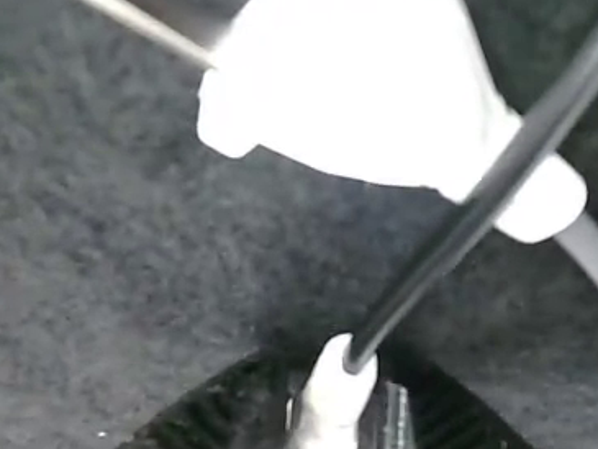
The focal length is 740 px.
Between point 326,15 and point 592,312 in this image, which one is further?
point 592,312

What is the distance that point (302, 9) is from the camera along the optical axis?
6.9 centimetres

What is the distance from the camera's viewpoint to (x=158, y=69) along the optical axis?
8.2cm

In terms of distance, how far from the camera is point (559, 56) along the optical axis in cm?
7.4

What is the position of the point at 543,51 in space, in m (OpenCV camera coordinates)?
(0.024, -0.017, 0.074)

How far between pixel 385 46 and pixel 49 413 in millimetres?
110

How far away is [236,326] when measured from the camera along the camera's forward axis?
0.117m

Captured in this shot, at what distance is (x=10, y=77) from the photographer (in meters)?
0.085

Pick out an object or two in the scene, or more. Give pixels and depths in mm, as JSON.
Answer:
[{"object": "two-prong plug", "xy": [353, 71], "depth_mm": 71}]

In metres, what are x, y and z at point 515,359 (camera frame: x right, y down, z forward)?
(0.034, 0.021, 0.115)

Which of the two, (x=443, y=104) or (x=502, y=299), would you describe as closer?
(x=443, y=104)

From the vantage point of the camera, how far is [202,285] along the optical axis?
110 millimetres

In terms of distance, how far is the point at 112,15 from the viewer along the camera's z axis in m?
0.077

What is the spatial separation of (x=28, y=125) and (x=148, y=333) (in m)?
0.043

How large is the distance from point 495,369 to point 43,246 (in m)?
0.071

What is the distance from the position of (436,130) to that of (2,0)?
4.5 cm

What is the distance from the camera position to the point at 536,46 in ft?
0.241
